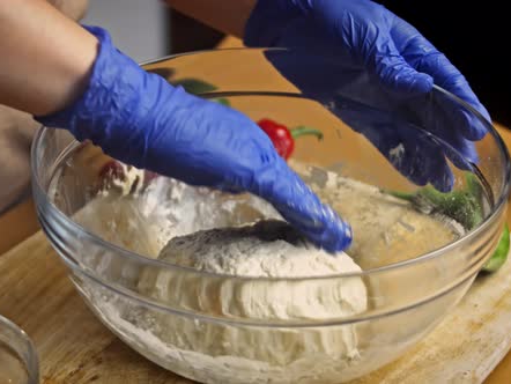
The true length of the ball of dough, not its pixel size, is fourteen centimetres.
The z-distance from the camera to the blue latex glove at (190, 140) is eighty-one centimetres.
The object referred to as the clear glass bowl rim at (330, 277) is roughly thirty centimetres long.
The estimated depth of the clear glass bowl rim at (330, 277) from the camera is seventy-three centimetres.
